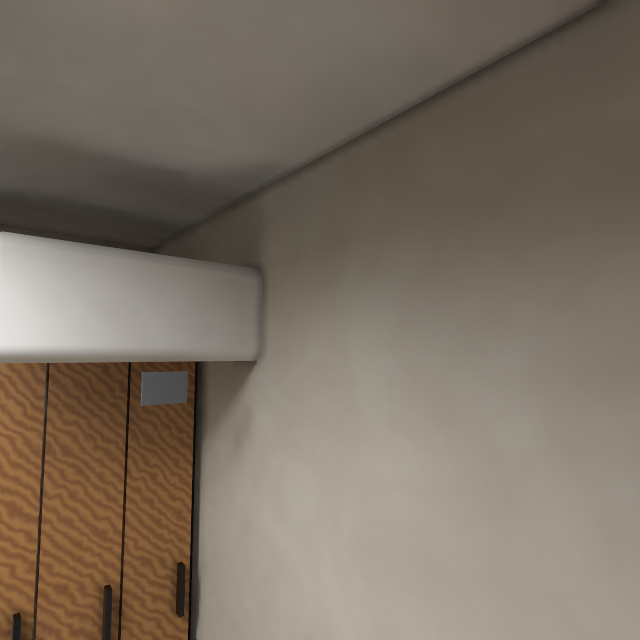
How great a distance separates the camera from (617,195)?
719 mm

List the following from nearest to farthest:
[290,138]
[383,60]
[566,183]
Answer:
[566,183]
[383,60]
[290,138]

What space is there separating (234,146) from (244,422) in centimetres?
97.9

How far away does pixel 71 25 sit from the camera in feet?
2.660

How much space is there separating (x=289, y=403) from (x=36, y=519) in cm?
99.0

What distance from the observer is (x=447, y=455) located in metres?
0.945

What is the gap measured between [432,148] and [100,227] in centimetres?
177.5

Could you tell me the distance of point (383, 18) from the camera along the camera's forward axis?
78.9cm

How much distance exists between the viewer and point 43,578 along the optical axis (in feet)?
4.924

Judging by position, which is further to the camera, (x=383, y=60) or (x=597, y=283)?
(x=383, y=60)

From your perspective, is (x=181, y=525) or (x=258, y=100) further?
(x=181, y=525)

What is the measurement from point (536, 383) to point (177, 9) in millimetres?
952

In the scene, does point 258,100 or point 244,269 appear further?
point 244,269

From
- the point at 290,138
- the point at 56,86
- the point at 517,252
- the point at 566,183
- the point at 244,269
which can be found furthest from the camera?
the point at 244,269

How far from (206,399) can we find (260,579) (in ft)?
2.456

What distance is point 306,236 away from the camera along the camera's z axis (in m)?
1.389

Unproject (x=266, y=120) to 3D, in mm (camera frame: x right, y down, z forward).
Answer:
(-143, -532, 1141)

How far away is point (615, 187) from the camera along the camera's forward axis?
0.722 m

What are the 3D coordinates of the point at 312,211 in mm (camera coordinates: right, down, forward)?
(-24, -348, 1371)

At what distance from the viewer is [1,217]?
1.993m

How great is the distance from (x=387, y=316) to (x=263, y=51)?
25.77 inches

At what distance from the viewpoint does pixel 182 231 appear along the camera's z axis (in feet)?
7.250

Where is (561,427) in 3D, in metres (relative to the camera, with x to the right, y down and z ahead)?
(0.434, 0.193, 0.768)
